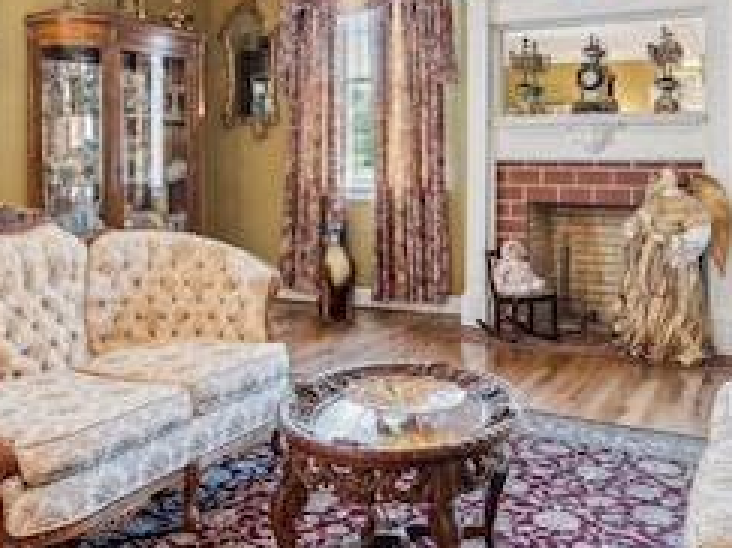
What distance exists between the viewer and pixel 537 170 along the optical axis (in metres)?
5.74

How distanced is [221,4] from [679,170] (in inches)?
150

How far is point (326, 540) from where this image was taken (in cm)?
279

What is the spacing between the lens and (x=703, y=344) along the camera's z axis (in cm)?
504

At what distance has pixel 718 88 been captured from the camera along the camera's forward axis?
5.11m

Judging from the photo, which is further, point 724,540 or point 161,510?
point 161,510

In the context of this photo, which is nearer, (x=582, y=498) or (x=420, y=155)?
(x=582, y=498)

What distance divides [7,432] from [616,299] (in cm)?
419

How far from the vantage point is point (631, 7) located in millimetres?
5296

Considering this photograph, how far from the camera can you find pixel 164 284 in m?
3.59

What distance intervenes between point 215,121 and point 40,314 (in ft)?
13.1

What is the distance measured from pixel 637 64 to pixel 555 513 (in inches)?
137

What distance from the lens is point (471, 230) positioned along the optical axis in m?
5.96

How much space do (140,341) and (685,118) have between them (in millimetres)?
3617

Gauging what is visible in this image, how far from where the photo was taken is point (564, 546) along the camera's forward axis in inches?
109

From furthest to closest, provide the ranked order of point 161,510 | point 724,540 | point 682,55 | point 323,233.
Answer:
1. point 323,233
2. point 682,55
3. point 161,510
4. point 724,540

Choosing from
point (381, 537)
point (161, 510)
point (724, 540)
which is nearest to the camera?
point (724, 540)

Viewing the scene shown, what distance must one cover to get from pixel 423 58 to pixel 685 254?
7.30 feet

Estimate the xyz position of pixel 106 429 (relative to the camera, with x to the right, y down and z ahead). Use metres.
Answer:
(-0.78, 0.45, 2.55)

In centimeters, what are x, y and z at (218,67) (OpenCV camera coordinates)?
(-125, -175, 681)

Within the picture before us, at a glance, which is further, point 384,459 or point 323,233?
point 323,233

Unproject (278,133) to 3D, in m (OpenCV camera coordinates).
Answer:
(-0.72, -1.16, 6.69)

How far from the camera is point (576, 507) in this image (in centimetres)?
306
